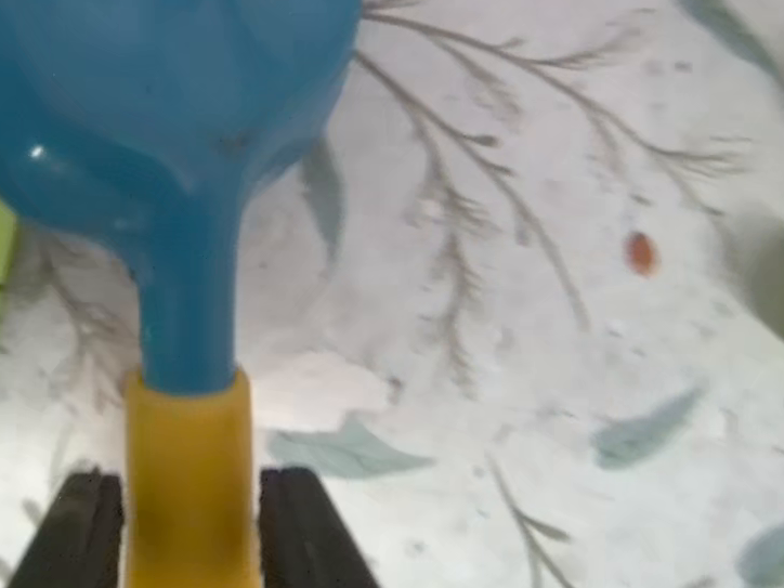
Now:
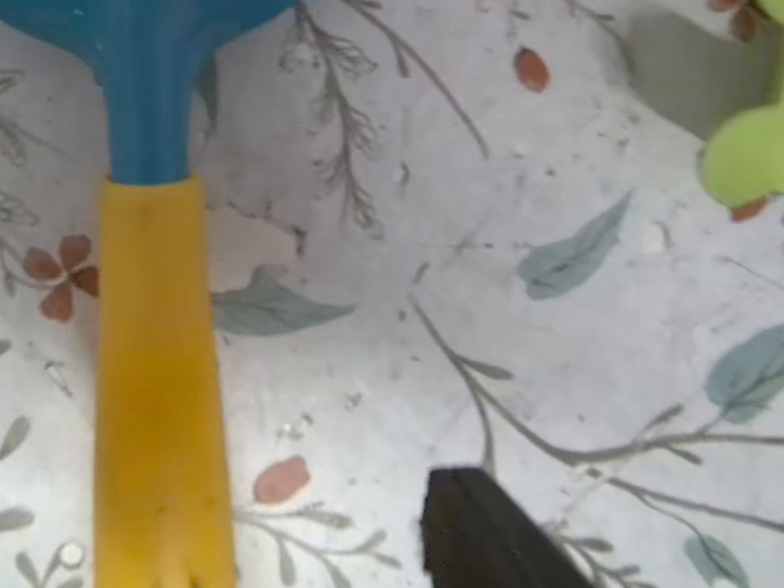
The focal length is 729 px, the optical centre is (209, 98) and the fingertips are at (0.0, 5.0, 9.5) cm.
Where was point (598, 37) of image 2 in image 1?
[707, 230]
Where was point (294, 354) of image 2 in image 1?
[369, 499]
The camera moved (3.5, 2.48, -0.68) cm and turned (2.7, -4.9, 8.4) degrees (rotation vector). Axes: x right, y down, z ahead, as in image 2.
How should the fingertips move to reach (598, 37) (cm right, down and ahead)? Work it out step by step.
Same point in image 1: (707, 230)
Lens distortion: small
With the camera's turn undone = (707, 230) rotated by (-2.7, 4.9, -8.4) degrees = (827, 191)
Parallax in x = 827 - 598 = 229 px
Pixels from centre = 827 - 209 = 618 px
Depth = (focal length × move right - pixels from centre × move ahead) / parallax = (729 × 3.5 - 618 × (-0.68)) / 229 = (2551.5 - (-420.24)) / 229 = 2971.74 / 229 = 13.0 cm
Right of the camera = (x - centre x) × depth / focal length = (598 - 209) × 13.0 / 729 = 6.9 cm
Down from the camera = (y - centre y) × depth / focal length = (37 - 98) × 13.0 / 729 = -1.1 cm
From the fingertips = (right, down, depth) - fingertips = (6.9, -1.1, 13.0) - (0.0, 5.0, 9.5) = (6.9, -6.1, 3.5) cm
Between the fingers? no
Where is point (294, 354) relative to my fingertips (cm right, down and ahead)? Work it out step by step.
Same point in image 1: (369, 499)
Lens distortion: small
With the camera's turn undone = (369, 499) rotated by (-2.7, 4.9, -8.4) degrees = (504, 522)
Parallax in x = 504 - 294 = 210 px
Pixels from centre = 504 - 209 = 295 px
Depth = (focal length × move right - pixels from centre × move ahead) / parallax = (729 × 3.5 - 295 × (-0.68)) / 210 = (2551.5 - (-200.6)) / 210 = 2752.1 / 210 = 13.1 cm
Right of the camera ≈ 1.5 cm
Down from the camera ≈ 4.3 cm
From the fingertips = (right, down, depth) - fingertips = (1.5, 4.3, 13.1) - (0.0, 5.0, 9.5) = (1.5, -0.7, 3.6) cm
Between the fingers? no
